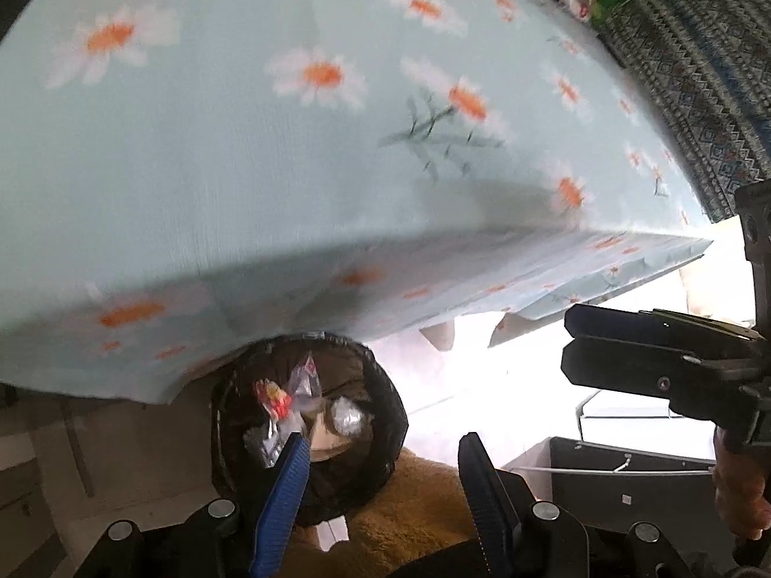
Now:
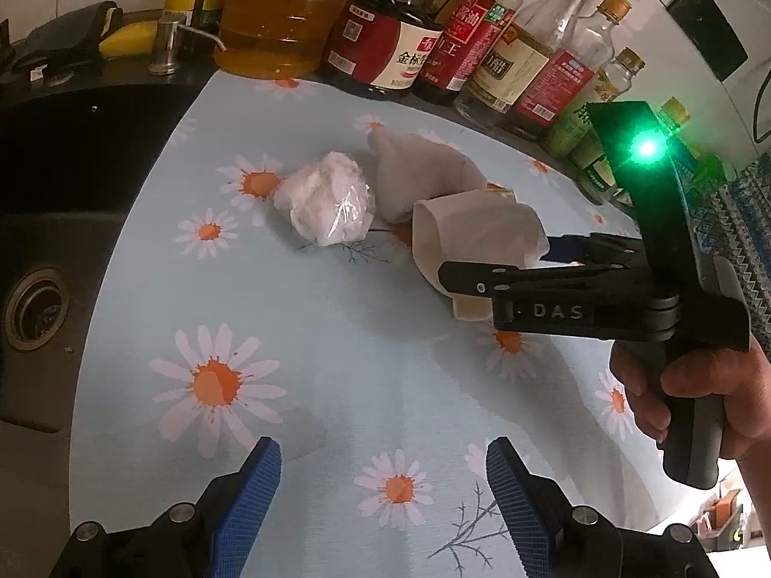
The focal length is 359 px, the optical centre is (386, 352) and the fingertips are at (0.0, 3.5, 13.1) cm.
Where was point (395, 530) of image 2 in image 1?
[326, 109]
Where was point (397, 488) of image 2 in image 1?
[319, 72]
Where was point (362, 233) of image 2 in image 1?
out of view
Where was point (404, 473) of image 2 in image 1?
[326, 63]
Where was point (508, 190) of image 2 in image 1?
out of view
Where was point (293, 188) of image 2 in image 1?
out of view
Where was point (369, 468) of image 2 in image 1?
[281, 61]
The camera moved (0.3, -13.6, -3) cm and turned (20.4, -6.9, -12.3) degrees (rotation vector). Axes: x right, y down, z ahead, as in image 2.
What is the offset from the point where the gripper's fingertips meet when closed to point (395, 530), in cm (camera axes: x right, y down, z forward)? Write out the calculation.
Match in image 1: (326, 109)
Lens distortion: too large to triangulate
Depth by eye ≈ 16.4 cm
Right of the camera ≈ 0.5 cm
Down from the camera ≈ 8.9 cm
From the fingertips = (right, down, depth) − fingertips = (0.5, 8.9, 16.4) − (0.0, 3.5, 13.1) = (0.5, 5.4, 3.3) cm
Is that point where the fingertips would close? no
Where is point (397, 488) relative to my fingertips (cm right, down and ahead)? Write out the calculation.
Match in image 1: (319, 72)
Lens distortion: too large to triangulate
Depth by eye ≈ 17.2 cm
Right of the camera ≈ 0.5 cm
Down from the camera ≈ 6.9 cm
From the fingertips = (right, down, depth) − fingertips = (0.5, 6.9, 17.2) − (0.0, 3.5, 13.1) = (0.5, 3.4, 4.1) cm
Is that point where the fingertips would close? no
